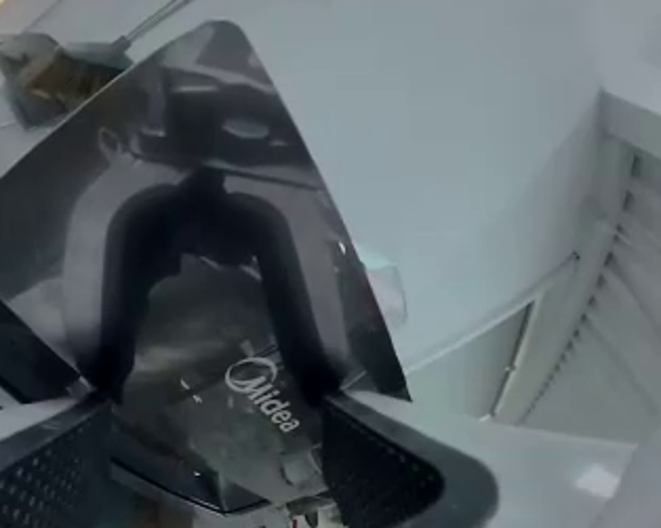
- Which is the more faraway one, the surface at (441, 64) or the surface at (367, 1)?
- I think the surface at (441, 64).
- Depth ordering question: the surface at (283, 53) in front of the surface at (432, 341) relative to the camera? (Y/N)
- Y
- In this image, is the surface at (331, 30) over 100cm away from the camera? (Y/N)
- N
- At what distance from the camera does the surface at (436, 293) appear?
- Its depth is about 162.6cm.
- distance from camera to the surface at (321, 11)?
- Maybe 67.7cm.
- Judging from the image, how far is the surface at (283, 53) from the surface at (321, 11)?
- It comes to 14.7cm.
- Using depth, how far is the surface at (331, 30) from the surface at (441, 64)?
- roughly 37.4cm
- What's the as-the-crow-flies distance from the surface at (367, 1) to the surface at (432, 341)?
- It comes to 175.5cm.
